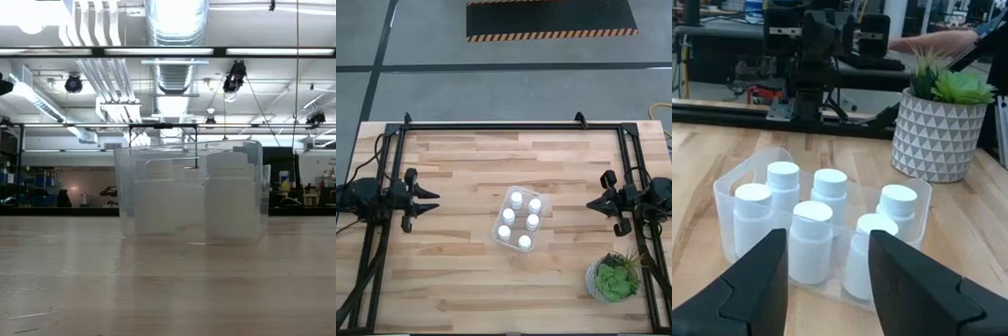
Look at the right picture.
| range offset pixel (783, 8) behind pixel (815, 299) | 18.8 cm |
| depth reading for the bottles seen at (811, 243) | 33.4 cm |
| front-most of pixel (945, 7), pixel (927, 159) | pixel (927, 159) |
| sensor-to-pixel (941, 184) distance | 62.8 cm |
| pixel (694, 61) range from camera | 130.1 cm |
| pixel (928, 72) camera distance | 62.2 cm |
